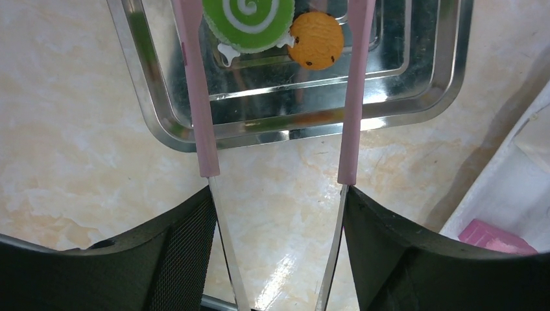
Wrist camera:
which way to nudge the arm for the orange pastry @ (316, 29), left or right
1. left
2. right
2.
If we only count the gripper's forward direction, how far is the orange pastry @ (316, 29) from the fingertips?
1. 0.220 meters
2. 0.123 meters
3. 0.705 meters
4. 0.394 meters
2.
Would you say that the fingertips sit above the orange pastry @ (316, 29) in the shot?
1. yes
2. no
2.
